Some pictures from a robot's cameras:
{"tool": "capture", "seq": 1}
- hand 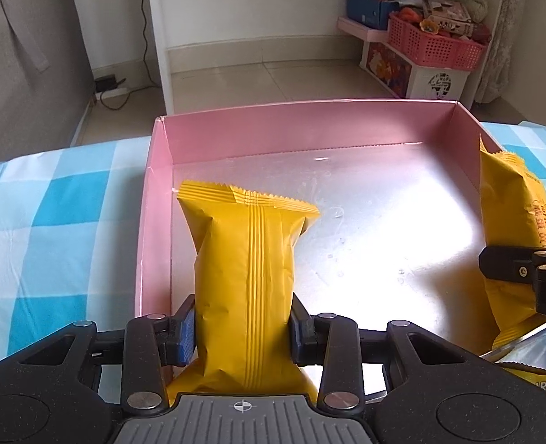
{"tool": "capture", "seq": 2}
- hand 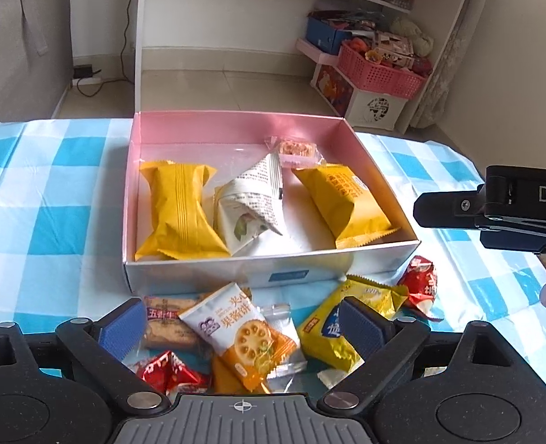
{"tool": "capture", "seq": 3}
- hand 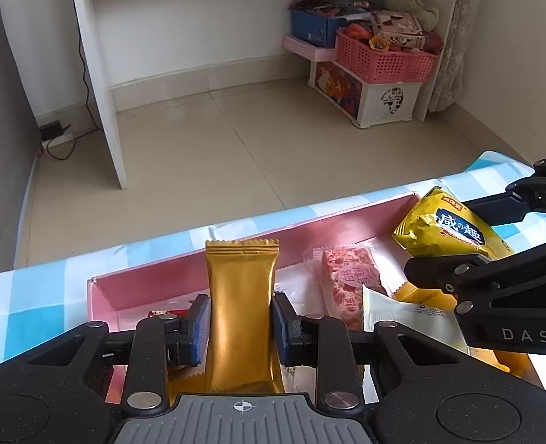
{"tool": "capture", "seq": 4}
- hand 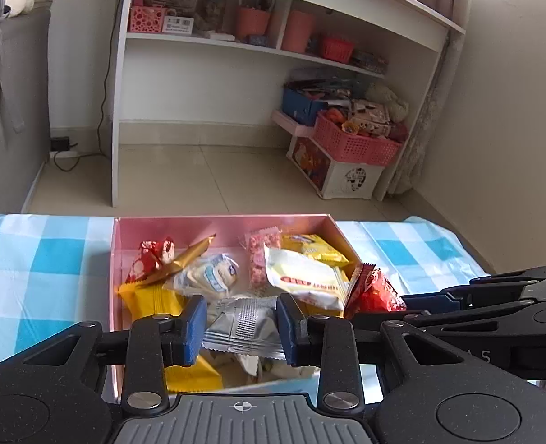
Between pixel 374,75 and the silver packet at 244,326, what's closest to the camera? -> The silver packet at 244,326
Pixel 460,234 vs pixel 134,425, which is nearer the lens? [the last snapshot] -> Pixel 134,425
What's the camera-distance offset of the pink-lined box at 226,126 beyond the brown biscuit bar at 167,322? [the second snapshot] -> 15.4 centimeters
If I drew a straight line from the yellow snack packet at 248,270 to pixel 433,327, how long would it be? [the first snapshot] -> 12.0 centimeters
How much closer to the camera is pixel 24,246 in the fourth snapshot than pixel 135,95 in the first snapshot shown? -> 64.6 centimeters
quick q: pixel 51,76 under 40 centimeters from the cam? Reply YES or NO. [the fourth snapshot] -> NO
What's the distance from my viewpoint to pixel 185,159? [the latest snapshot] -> 118.6 centimeters
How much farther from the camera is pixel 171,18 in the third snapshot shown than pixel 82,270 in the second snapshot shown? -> 62.5 centimeters
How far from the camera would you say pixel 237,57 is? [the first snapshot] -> 107.8 centimeters
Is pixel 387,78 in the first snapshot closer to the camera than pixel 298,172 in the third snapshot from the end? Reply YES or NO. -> NO
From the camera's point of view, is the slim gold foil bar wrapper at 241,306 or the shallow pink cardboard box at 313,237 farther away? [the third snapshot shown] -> The shallow pink cardboard box
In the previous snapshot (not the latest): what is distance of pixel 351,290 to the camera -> 19.2 centimeters
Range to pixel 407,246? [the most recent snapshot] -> 49.8 centimeters
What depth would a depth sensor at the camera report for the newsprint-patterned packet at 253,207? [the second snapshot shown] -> 25.9 centimeters
